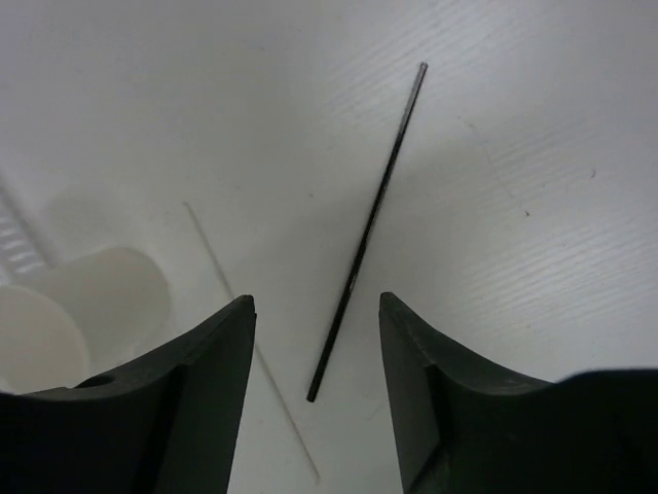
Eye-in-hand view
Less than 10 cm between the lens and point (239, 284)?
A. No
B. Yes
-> A
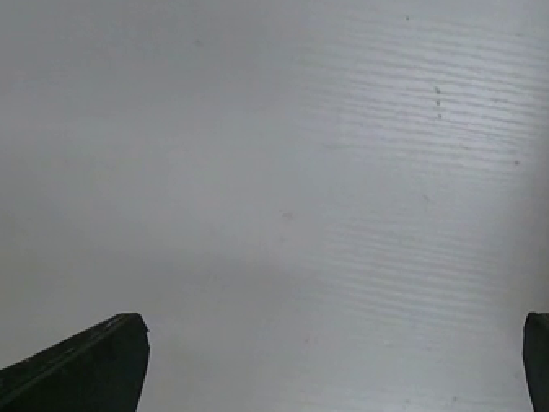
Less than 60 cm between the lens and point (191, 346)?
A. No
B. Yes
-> B
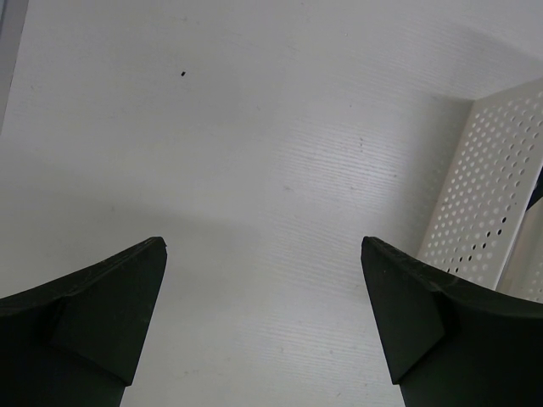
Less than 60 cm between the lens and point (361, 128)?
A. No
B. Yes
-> B
